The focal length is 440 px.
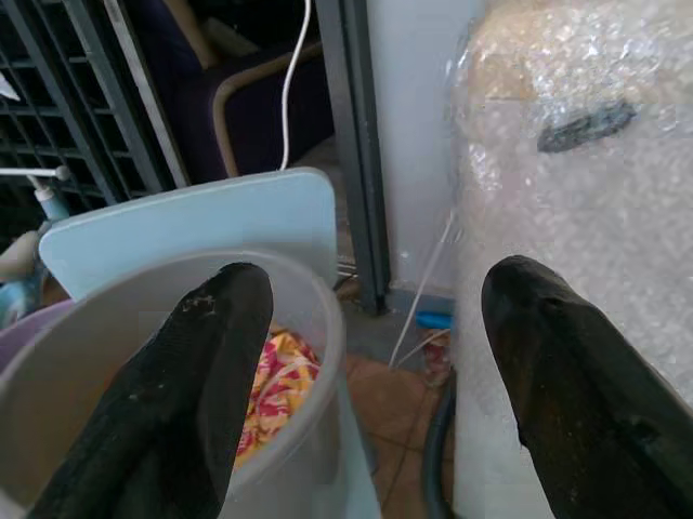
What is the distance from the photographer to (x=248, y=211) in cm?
59.9

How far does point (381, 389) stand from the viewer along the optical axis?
104.4 centimetres

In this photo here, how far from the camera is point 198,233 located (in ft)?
1.970

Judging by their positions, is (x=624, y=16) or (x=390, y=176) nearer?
(x=624, y=16)

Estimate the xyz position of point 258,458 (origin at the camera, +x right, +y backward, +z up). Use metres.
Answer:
(-0.068, -0.325, -0.149)

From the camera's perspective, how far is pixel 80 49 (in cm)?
120.4

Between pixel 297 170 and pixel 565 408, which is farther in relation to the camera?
pixel 297 170

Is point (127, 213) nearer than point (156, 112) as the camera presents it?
Yes

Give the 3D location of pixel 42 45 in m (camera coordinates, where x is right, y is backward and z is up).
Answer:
(-0.820, -1.168, 0.572)

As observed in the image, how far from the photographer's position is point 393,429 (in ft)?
3.171

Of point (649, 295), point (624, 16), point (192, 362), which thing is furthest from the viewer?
point (649, 295)

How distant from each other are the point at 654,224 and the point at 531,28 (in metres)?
0.136

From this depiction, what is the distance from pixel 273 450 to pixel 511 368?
28.4cm

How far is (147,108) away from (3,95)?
18.81 inches

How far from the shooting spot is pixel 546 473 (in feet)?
0.249

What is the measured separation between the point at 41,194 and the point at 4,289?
306 mm

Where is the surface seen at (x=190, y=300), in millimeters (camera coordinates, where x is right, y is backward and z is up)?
(-29, -79, -7)

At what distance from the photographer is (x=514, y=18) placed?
252 millimetres

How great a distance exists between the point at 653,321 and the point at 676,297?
2.2 cm

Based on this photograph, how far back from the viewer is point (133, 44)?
4.036 feet

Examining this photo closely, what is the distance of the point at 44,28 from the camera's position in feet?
3.811

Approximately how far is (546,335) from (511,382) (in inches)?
0.84

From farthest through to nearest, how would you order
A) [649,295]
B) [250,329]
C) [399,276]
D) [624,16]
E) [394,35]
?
[399,276]
[394,35]
[649,295]
[624,16]
[250,329]
